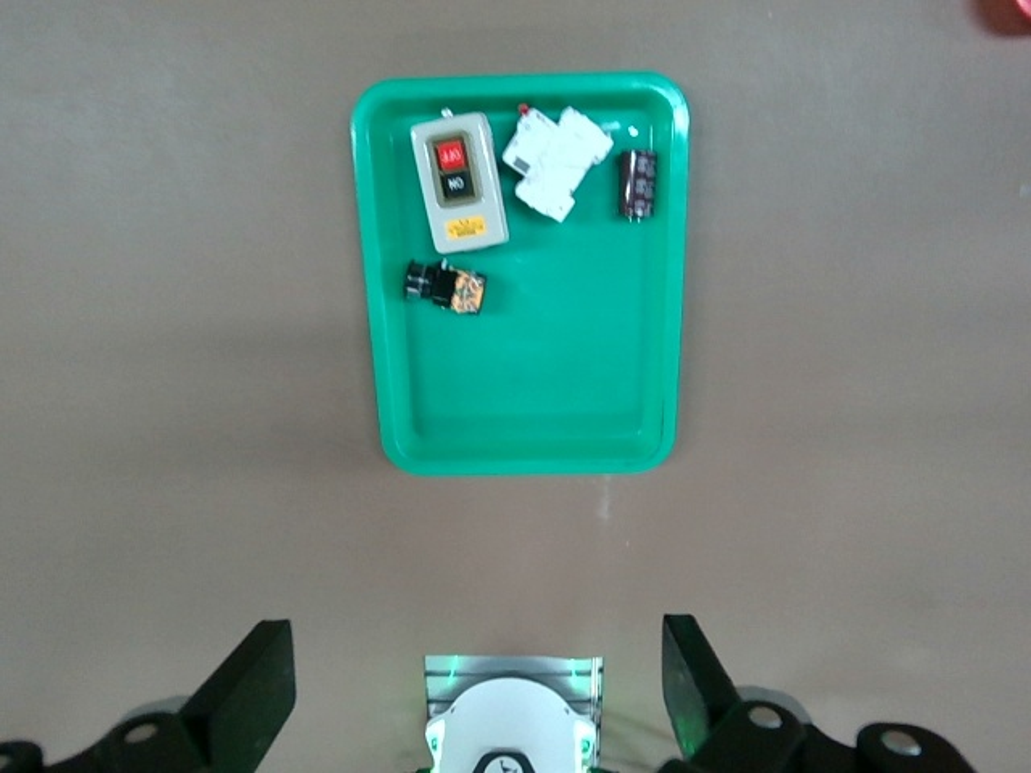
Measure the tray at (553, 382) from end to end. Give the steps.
True span ~ 32.8 cm
Edges: (519, 77), (524, 473)
Span in pixels = sqrt((524 - 519)**2 + (473 - 77)**2) = 396 px
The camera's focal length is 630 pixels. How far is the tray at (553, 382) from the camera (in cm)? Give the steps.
Depth = focal length * true span / span in pixels = 630 * 32.8 / 396 = 52.2 cm
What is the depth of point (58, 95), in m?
0.50
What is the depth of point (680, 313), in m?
0.52
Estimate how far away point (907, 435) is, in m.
0.58
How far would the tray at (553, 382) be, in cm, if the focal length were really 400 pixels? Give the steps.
Depth = focal length * true span / span in pixels = 400 * 32.8 / 396 = 33.1 cm
